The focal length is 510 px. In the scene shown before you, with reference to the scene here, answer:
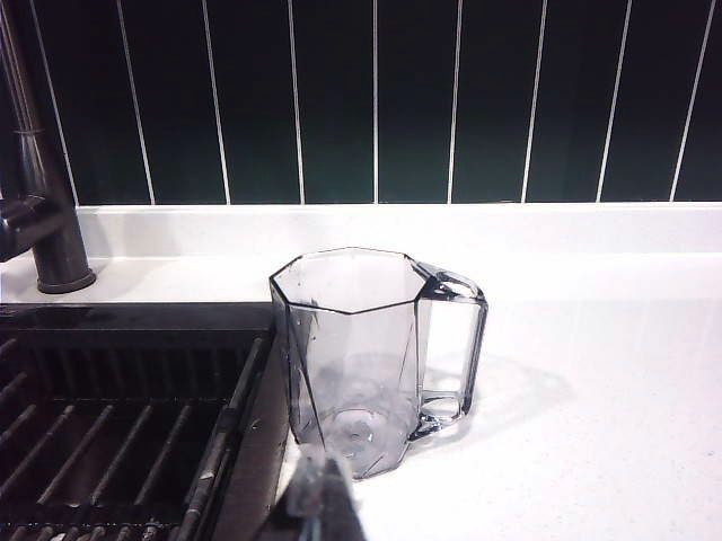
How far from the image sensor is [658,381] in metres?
0.348

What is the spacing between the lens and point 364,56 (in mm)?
487

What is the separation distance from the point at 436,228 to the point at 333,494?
467 mm

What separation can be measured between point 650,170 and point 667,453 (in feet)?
1.131

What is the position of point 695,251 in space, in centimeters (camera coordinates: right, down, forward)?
(35.3, -1.8, 55.5)

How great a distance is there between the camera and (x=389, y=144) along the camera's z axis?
1.700 feet

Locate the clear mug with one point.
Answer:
[359, 355]

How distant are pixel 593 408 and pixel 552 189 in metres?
0.281

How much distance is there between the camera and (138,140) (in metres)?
0.512

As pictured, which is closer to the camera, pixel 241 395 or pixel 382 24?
pixel 241 395

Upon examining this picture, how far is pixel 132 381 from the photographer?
1.376 ft

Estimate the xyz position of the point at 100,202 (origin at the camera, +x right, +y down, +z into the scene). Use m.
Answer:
(-0.277, -0.069, 0.537)

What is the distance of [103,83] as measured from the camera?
1.612 ft

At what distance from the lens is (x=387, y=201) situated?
21.30 inches

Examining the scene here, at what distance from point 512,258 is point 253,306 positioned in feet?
0.916

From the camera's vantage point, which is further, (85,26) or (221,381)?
(85,26)

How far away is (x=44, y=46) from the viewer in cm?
47.7

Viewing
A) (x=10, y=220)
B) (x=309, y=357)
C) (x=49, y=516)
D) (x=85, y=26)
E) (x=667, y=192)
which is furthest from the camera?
(x=667, y=192)
